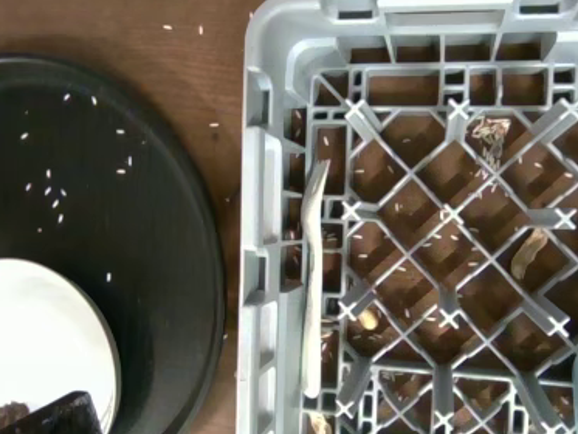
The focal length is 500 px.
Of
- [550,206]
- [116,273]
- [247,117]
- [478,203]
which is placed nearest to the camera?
[247,117]

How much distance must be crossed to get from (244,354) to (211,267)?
11.7cm

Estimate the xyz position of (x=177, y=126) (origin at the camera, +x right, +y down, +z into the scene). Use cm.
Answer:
(-8.4, -6.9, 39.7)

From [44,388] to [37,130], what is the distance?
0.211 meters

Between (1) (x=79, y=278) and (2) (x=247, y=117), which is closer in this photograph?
(2) (x=247, y=117)

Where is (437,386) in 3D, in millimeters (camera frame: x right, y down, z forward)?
(92, 104, 298)

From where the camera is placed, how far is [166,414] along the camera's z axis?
0.392m

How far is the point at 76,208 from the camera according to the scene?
41.9 cm

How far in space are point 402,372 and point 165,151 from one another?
238 millimetres

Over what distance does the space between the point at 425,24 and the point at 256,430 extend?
0.243m

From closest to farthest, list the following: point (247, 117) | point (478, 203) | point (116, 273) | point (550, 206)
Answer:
point (247, 117) → point (550, 206) → point (478, 203) → point (116, 273)

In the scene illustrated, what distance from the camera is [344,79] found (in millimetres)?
349

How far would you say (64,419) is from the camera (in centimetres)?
8.7

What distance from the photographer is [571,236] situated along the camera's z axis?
1.014ft

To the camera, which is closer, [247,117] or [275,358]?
[247,117]

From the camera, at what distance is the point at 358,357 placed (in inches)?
13.33

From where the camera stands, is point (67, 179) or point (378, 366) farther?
point (67, 179)

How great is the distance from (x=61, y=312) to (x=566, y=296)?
15.01 inches

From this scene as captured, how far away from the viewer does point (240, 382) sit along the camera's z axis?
0.274 m

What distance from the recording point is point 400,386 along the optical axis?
336 mm

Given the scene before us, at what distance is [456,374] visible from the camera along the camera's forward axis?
31.8 cm

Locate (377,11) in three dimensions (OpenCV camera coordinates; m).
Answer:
(0.047, -0.108, 0.265)

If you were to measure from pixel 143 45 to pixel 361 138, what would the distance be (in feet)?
0.623
